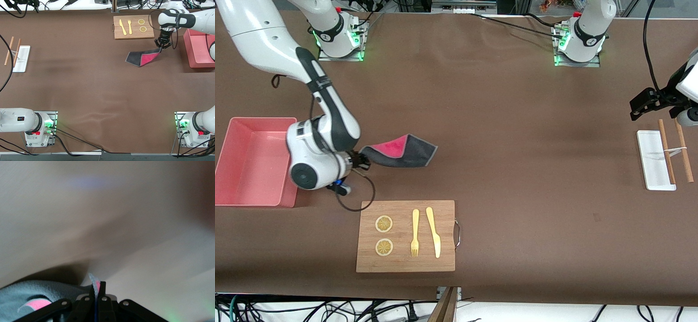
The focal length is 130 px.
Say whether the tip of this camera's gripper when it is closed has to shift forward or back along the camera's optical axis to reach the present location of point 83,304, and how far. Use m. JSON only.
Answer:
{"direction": "back", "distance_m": 0.055}

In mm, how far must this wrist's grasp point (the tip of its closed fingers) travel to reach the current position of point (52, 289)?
62

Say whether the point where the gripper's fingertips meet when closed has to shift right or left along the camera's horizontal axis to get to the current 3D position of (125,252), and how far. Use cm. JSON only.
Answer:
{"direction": "right", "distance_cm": 3.7}

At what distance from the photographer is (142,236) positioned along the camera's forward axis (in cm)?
19.0

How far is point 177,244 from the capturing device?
21.1 centimetres

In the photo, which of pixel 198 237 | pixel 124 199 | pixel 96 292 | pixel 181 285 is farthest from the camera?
pixel 181 285

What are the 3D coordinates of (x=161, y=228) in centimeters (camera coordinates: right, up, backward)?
(7.8, 2.0, -18.8)

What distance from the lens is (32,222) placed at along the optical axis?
151mm

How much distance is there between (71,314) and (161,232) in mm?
159

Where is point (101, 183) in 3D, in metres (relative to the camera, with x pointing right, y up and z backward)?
(-0.008, 0.064, -0.141)

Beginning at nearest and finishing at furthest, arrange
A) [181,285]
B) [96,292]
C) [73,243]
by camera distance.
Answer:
[96,292]
[73,243]
[181,285]

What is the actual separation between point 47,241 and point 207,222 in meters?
0.235

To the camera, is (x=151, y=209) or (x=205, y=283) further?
(x=205, y=283)

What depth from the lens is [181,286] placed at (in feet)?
0.929

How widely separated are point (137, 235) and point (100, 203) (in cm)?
7.0

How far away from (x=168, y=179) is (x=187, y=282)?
0.751 ft

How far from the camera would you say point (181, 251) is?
22.1cm

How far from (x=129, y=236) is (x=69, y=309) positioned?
0.390 ft

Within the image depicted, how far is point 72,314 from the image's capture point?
91 millimetres

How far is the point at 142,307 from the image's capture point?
0.105m

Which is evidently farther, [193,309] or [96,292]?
[193,309]

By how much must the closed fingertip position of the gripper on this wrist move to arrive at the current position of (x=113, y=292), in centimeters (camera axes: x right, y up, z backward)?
(2.2, -3.7, -8.7)

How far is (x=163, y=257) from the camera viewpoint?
0.222 meters

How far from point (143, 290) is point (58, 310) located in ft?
0.668

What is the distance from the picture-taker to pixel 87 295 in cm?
12.2

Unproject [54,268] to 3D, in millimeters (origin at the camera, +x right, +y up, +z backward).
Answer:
(-81, -40, -194)

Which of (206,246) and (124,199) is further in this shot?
(206,246)
